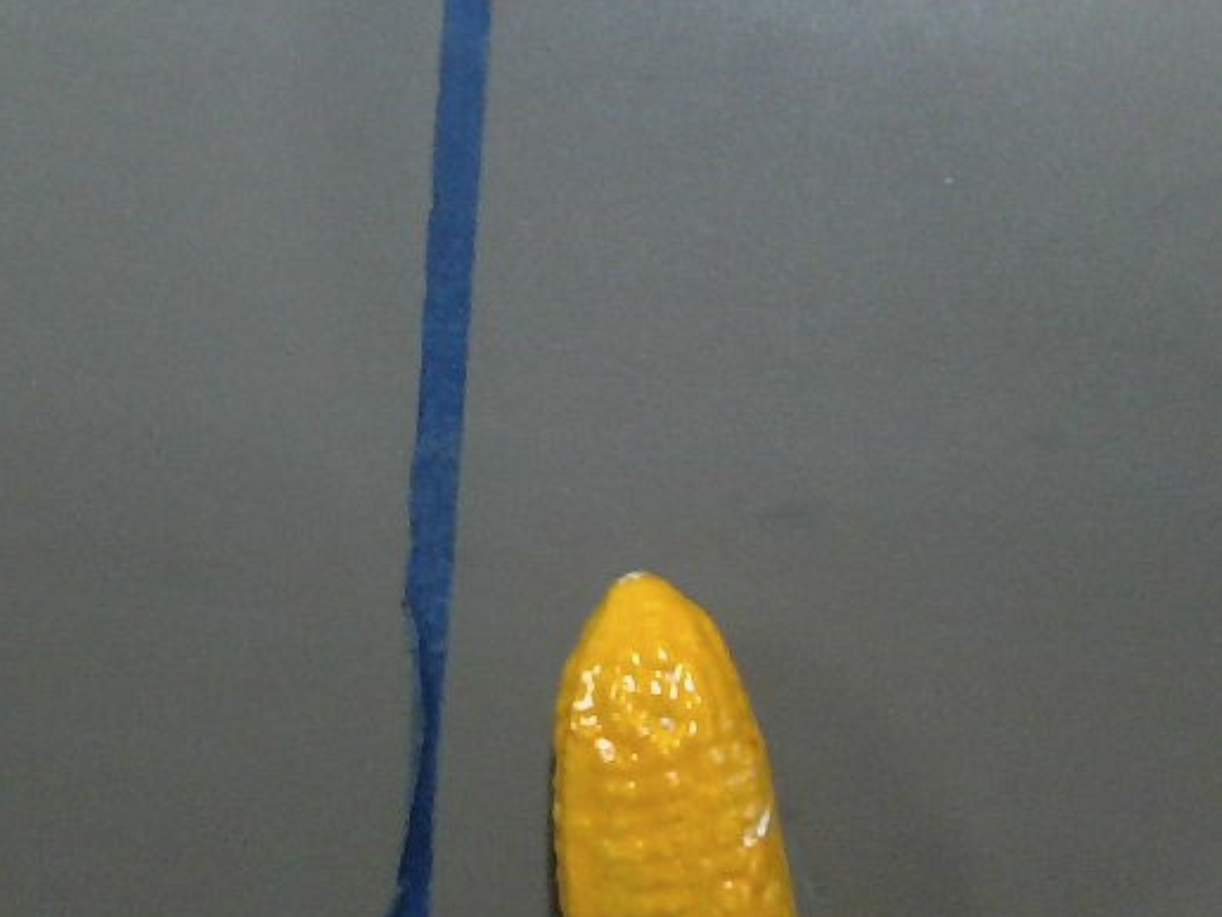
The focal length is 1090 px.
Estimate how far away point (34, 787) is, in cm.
22.7
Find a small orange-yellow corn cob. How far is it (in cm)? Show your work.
Pixel: (666, 828)
Endpoints: (555, 804), (768, 768)
Apparent span = sqrt((768 - 555)^2 + (804 - 768)^2) = 216 px
Physical span ≈ 3.6 cm
Distance from the camera = focal length * physical span / apparent span = 1090 * 3.6 / 216 = 18.2 cm
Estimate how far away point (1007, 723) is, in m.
0.20
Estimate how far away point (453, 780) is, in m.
0.22
